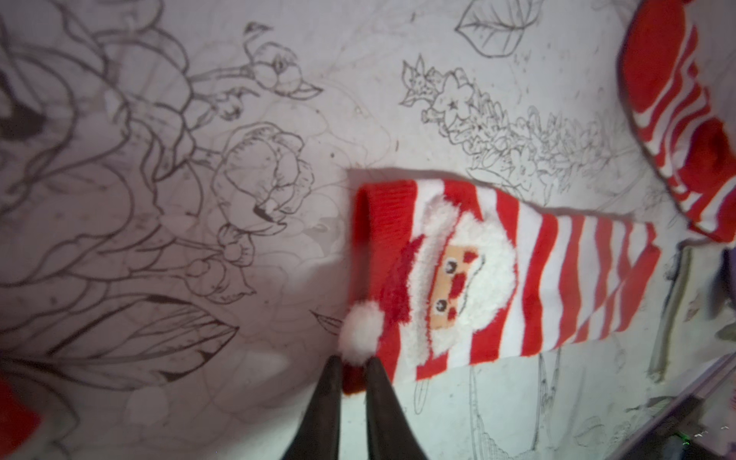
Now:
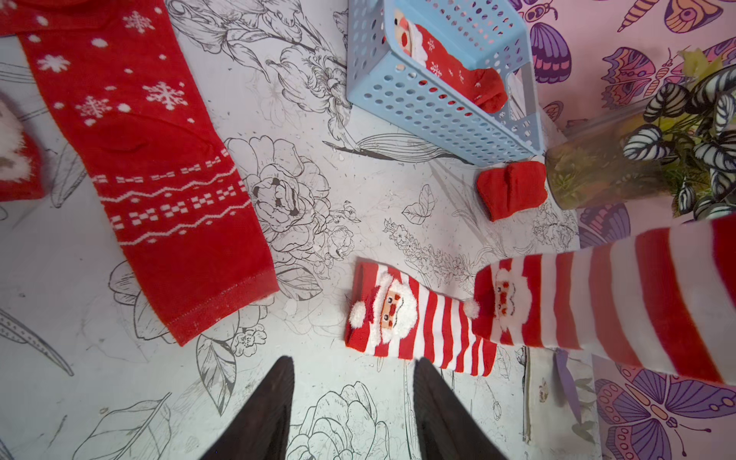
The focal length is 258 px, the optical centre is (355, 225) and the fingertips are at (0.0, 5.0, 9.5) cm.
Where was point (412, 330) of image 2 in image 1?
[501, 311]
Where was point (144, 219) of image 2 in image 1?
out of view
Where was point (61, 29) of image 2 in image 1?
out of view
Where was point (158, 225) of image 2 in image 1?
out of view
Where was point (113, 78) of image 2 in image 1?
out of view
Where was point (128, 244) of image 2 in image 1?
out of view
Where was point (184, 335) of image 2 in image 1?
out of view
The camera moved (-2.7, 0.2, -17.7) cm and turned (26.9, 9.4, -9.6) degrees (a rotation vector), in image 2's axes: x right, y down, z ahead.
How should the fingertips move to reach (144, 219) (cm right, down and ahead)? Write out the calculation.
Same point in image 1: out of view, so can't triangulate
Estimated depth ≈ 16.2 cm
Right of the camera = (x - centre x) · depth / focal length = (144 - 355) · 16.2 / 258 = -13.2 cm
Down from the camera = (y - centre y) · depth / focal length = (219 - 225) · 16.2 / 258 = -0.4 cm
From the fingertips = (right, down, depth) - fingertips = (-13.2, -0.4, 16.2) - (0.0, 5.0, 9.5) = (-13.2, -5.4, 6.7) cm
Would closing now pinch that exact spot? no
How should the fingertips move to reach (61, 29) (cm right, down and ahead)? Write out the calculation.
Same point in image 1: out of view, so can't triangulate
Estimated depth ≈ 15.3 cm
Right of the camera ≈ -17.5 cm
Down from the camera ≈ -11.0 cm
From the fingertips = (right, down, depth) - fingertips = (-17.5, -11.0, 15.3) - (0.0, 5.0, 9.5) = (-17.5, -16.0, 5.8) cm
Would closing now pinch that exact spot? no
